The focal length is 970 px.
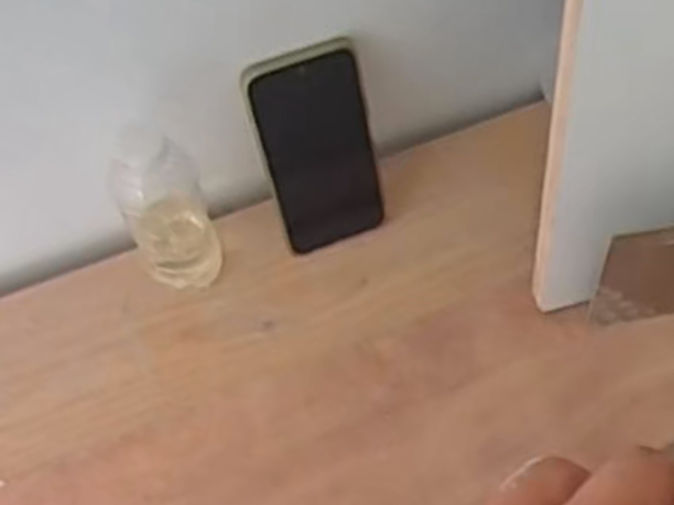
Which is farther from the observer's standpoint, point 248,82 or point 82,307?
point 82,307

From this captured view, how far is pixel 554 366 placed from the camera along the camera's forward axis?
687 millimetres

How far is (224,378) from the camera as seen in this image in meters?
0.700

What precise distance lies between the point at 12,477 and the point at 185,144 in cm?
25.3

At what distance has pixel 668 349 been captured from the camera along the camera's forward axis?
687mm

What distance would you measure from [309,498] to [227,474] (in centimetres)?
5.8

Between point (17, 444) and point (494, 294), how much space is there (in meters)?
0.351

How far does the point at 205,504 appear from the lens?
0.665 meters

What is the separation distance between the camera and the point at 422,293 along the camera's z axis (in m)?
0.724

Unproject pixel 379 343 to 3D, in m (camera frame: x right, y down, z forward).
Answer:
(0.031, 0.066, 0.709)

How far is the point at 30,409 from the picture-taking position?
69.8 cm

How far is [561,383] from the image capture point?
0.682 m

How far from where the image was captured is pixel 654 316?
2.290 feet

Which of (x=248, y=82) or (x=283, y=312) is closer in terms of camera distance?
(x=248, y=82)

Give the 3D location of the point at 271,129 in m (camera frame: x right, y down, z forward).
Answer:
(-0.044, -0.082, 0.655)

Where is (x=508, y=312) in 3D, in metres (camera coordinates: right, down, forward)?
(0.125, 0.043, 0.706)

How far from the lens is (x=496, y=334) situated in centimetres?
70.3

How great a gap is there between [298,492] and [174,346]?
0.459 ft

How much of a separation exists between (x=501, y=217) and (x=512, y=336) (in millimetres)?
92

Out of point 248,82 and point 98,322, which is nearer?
point 248,82

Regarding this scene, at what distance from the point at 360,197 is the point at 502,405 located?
0.596ft
